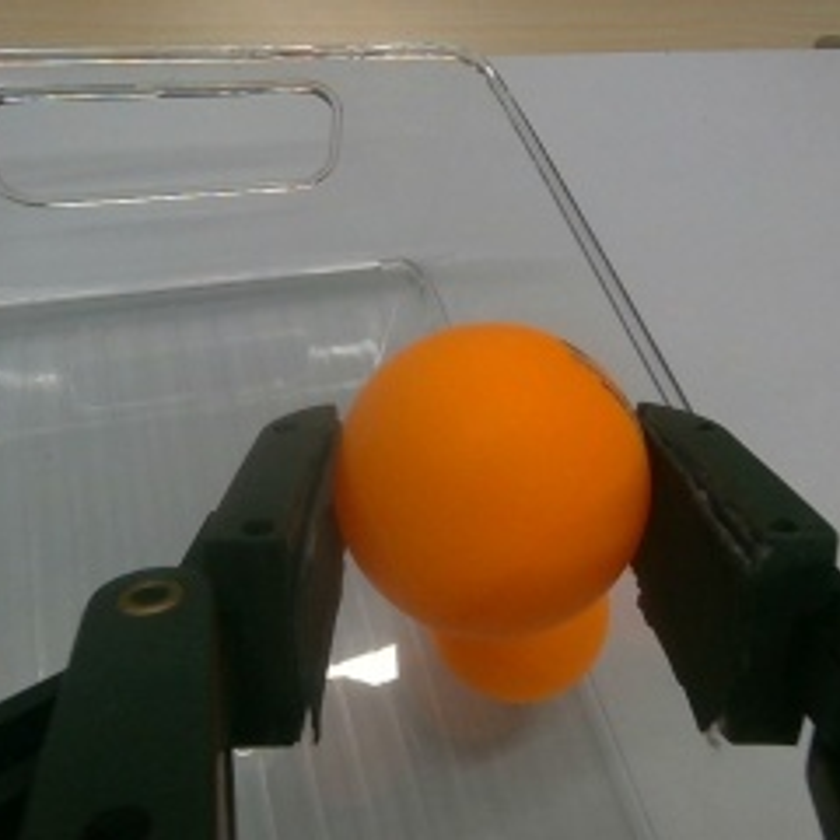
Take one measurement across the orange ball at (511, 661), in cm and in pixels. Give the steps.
Real size: about 3.2 cm
Edge pixels: (455, 672), (600, 644)
Size in pixels = sqrt((600 - 455)^2 + (672 - 644)^2) = 148 px
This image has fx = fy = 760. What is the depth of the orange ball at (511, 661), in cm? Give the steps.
Depth = focal length * real size / size in pixels = 760 * 3.2 / 148 = 16.4 cm
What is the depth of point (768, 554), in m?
0.060
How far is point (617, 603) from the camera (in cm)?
20.3
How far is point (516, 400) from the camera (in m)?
0.073
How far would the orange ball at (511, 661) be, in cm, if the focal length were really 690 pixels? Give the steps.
Depth = focal length * real size / size in pixels = 690 * 3.2 / 148 = 14.9 cm
